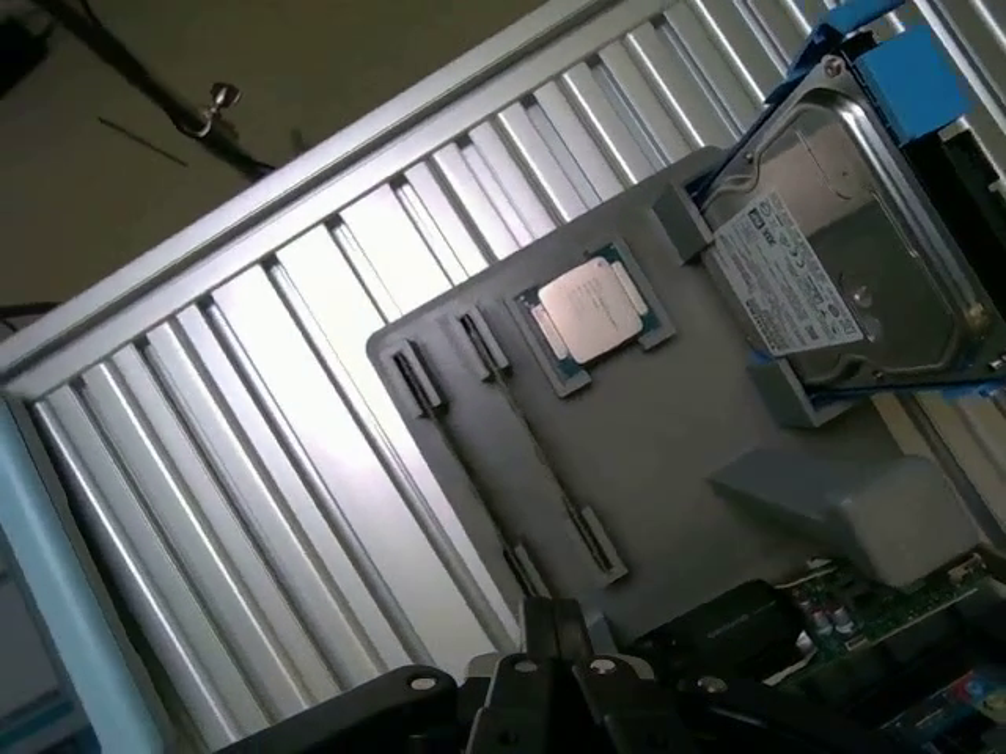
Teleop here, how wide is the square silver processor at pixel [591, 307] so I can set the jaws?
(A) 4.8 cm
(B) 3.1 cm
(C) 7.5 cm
(A)
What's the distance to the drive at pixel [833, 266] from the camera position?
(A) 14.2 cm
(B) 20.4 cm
(B)
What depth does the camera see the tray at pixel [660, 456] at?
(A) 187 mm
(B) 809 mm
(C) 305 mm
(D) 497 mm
(C)
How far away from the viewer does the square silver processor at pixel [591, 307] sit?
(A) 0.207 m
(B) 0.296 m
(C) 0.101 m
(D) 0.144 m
(B)
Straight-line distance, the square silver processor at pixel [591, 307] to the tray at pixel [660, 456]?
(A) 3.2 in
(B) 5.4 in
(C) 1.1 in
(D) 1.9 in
(A)
